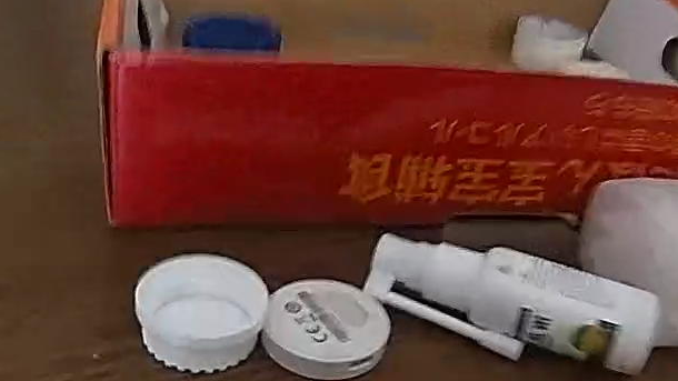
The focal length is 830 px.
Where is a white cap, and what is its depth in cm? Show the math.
Pixel: (201, 314)
Endpoints: (135, 313), (266, 313)
Size in the image = 266 - 135 = 131 px
Physical size ≈ 4.0 cm
Distance = focal length · physical size / size in the image = 830 · 4.0 / 131 = 25.3 cm
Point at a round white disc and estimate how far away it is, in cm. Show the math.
Pixel: (327, 328)
Endpoints: (264, 318), (387, 343)
Size in the image = √((387 - 264)² + (343 - 318)²) = 126 px
Physical size ≈ 3.9 cm
Distance = focal length · physical size / size in the image = 830 · 3.9 / 126 = 25.7 cm
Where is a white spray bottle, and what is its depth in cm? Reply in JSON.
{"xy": [532, 303], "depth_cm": 26.1}
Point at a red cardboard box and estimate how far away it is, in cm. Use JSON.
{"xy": [455, 153], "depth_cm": 30.9}
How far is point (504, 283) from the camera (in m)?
0.265
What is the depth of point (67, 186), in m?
0.338
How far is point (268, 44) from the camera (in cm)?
44.1
